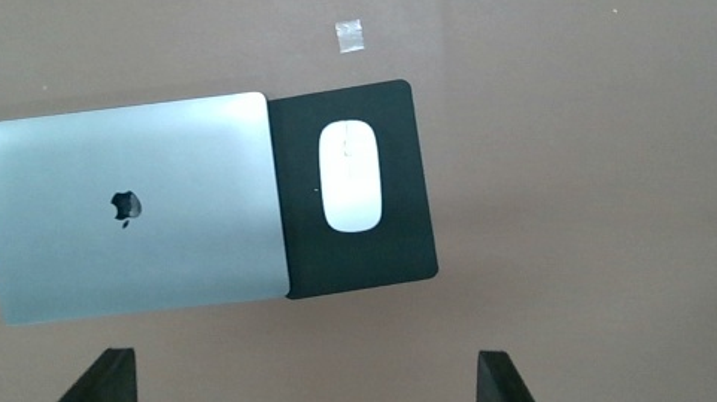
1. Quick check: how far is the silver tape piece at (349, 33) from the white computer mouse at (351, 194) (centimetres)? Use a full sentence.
The silver tape piece at (349, 33) and the white computer mouse at (351, 194) are 16.2 centimetres apart.
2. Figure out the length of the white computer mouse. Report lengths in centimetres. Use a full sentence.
Measured end to end, the white computer mouse is approximately 11.4 centimetres.
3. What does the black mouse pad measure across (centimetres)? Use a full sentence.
From the image, the width of the black mouse pad is estimated at 14.7 centimetres.
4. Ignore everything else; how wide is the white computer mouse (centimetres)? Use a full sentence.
The true width of the white computer mouse is 5.9 centimetres.
